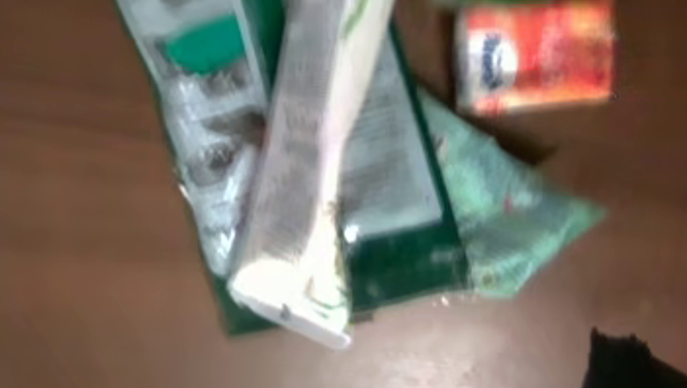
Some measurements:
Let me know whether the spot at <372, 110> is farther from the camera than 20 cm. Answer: yes
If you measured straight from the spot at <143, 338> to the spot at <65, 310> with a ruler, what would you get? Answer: 4.7 cm
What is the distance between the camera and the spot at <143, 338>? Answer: 36.2 cm
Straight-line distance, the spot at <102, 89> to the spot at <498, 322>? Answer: 26.6 cm
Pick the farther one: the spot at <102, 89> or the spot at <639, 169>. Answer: the spot at <639, 169>
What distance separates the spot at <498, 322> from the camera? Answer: 40.1 cm
